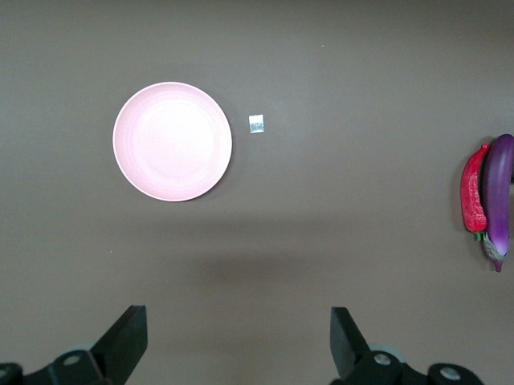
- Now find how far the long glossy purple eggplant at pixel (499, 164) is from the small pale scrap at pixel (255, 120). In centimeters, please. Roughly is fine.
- 43 cm
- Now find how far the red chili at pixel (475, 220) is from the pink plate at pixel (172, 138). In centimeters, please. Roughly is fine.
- 56 cm
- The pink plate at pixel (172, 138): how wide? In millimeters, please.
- 197 mm
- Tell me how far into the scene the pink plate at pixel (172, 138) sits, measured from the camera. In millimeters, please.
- 537 mm
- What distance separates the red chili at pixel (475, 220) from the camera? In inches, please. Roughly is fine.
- 22 in
